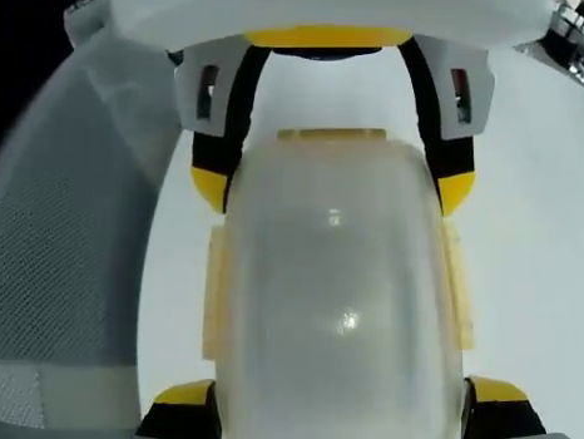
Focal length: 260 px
(1) Give me the range from the camera to point (542, 143).
Solution: 224 mm
(2) Is the gap between the camera and point (415, 225) smaller than 60 mm? Write 1 for yes and 0 for no.
Solution: 0
(3) What's the distance between point (479, 146) and point (307, 70)?
Solution: 223 mm
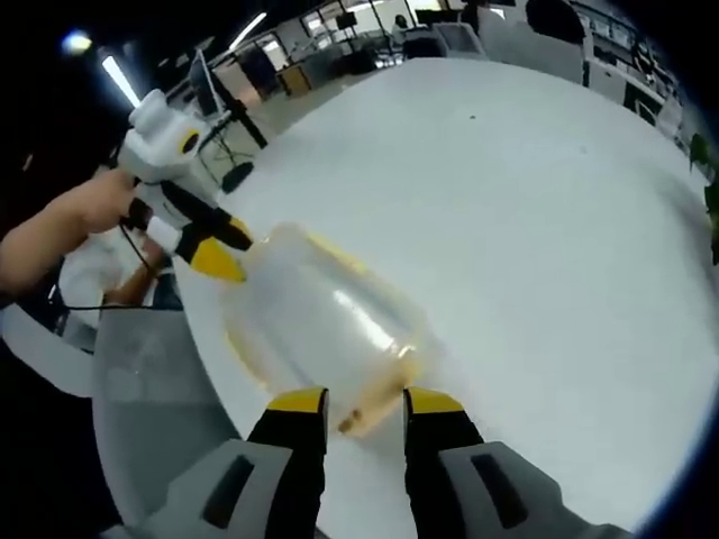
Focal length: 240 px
(4) Give me the range from the camera to point (356, 72).
Solution: 3322 mm
(5) Is the gap between the camera and point (433, 209) smaller than 500 mm? Write 1 for yes and 0 for no.
Solution: 1
(6) What's the distance between point (399, 271) and point (356, 72)?
Solution: 4998 mm
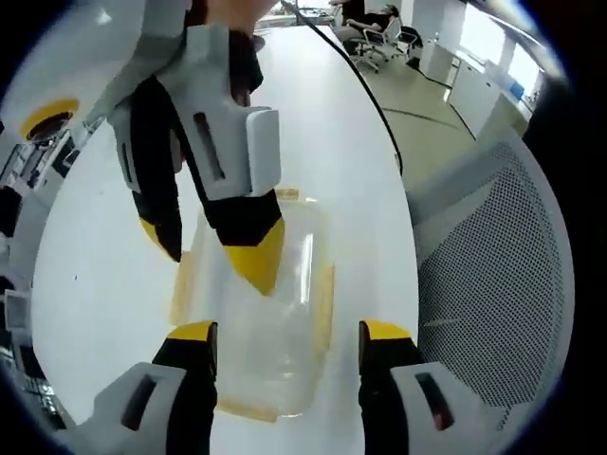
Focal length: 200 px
(7) Give me the range from the camera to point (267, 142).
Solution: 68 mm
(8) Is the gap between the camera and point (140, 289) smaller than 410 mm? Write 1 for yes and 0 for no.
Solution: 1
(9) What's the distance between point (334, 163) and point (343, 82)?
Solution: 297 mm
